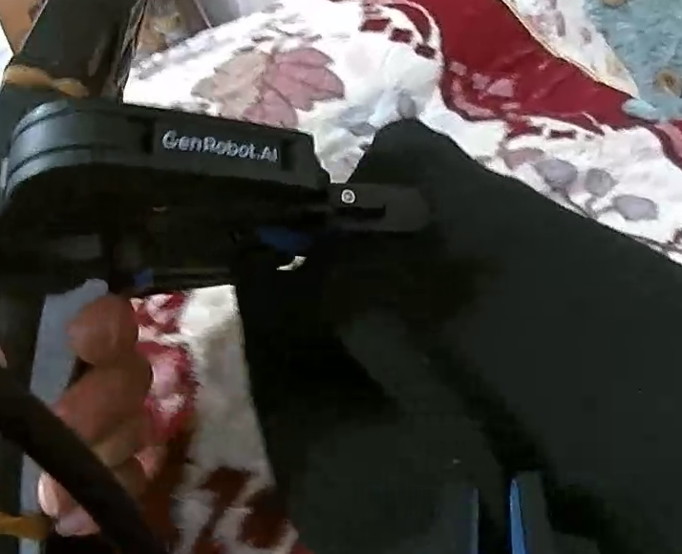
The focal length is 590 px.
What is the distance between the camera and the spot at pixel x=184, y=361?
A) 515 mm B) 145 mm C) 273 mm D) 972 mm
C
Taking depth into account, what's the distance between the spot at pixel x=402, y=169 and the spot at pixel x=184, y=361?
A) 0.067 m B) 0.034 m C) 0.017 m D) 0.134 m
D
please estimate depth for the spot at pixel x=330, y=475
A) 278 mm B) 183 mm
B
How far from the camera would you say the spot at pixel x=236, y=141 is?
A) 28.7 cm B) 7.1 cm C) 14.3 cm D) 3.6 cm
C
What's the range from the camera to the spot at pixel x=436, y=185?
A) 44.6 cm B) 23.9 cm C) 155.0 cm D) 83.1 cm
B
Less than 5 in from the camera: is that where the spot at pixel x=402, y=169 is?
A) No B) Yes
A
